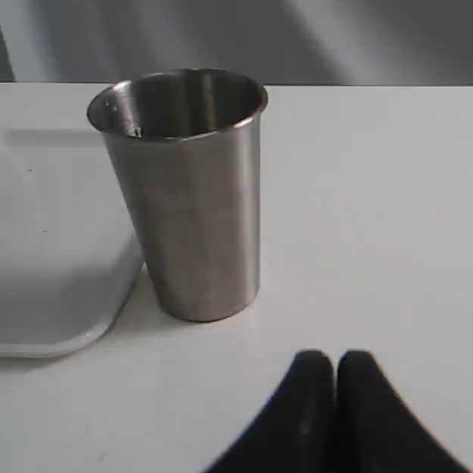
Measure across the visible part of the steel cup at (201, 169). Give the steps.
Real size ≈ 13.9 cm
Opposite edges: (164, 72), (253, 300)
Size in pixels = √((253 − 164)² + (300 − 72)²) = 245 px
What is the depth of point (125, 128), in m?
0.367
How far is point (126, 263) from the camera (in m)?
0.433
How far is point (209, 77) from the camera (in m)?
0.385
